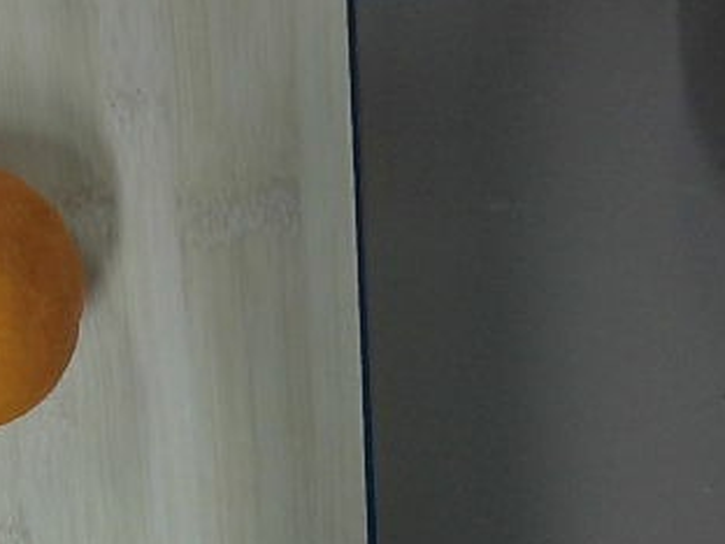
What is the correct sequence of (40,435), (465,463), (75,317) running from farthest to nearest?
(465,463) > (40,435) > (75,317)

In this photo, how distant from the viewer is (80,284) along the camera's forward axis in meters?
0.298

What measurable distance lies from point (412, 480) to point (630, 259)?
0.338 ft

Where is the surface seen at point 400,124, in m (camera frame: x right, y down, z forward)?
(0.012, -0.045, 0.334)

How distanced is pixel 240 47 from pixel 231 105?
0.017 meters

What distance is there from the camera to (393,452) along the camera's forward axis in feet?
1.201

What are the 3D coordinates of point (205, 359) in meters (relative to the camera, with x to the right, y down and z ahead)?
(-0.051, 0.028, 0.344)

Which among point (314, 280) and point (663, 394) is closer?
point (314, 280)

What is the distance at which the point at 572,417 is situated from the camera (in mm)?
371

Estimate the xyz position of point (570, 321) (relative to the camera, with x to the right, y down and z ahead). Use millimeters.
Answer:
(68, 17, 361)

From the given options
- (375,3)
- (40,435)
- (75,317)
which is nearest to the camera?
(75,317)

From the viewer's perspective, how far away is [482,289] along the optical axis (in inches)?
13.92

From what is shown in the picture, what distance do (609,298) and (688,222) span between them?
0.034 metres

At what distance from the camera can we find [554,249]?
353 millimetres

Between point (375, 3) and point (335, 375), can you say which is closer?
point (375, 3)

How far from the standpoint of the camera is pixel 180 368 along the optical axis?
344 mm

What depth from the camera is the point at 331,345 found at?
0.349 metres

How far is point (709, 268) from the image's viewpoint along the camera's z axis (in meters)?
0.361

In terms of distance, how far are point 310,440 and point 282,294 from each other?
52 mm

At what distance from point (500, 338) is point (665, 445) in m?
0.071

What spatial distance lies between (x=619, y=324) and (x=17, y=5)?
8.45 inches

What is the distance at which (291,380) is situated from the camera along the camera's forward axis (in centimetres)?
35.1

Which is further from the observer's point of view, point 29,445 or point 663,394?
point 663,394
